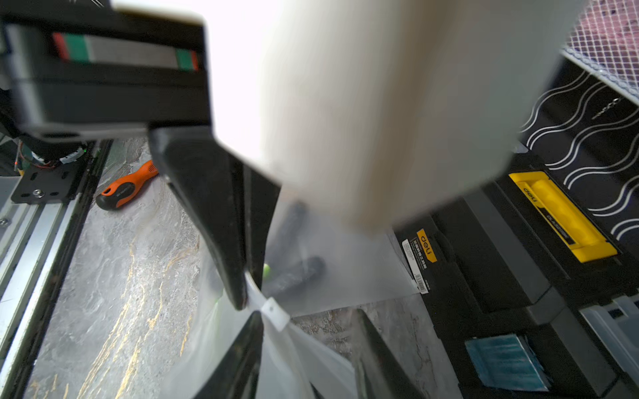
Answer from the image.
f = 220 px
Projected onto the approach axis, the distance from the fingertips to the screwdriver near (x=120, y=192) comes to 0.25 m.
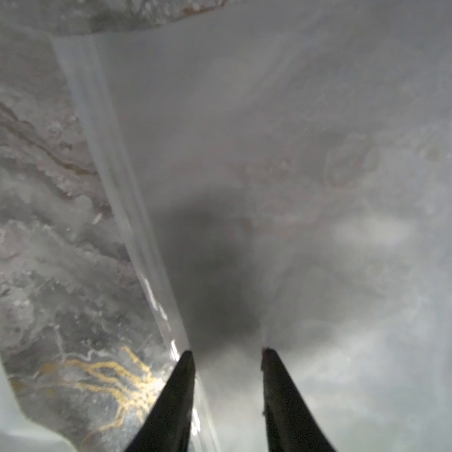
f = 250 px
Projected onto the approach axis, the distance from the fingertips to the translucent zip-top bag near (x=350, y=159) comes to 0.03 m.
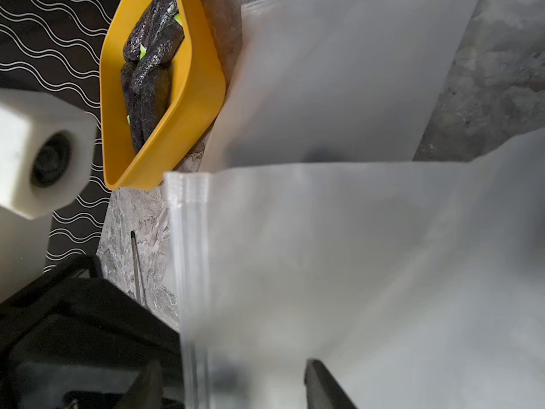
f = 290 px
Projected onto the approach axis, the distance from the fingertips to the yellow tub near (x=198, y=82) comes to 0.29 m.
